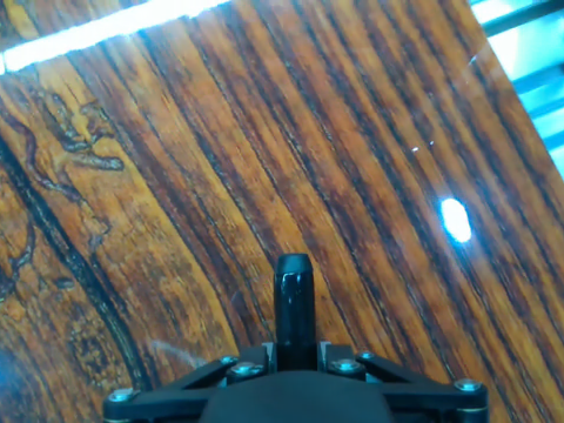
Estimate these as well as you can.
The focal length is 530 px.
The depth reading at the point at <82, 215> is 30.4 centimetres.
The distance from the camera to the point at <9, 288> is 30.0 centimetres.
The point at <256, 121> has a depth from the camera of 31.1 centimetres.
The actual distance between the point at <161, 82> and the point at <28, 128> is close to 7.8 centimetres.
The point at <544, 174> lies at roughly 31.3 centimetres from the camera.
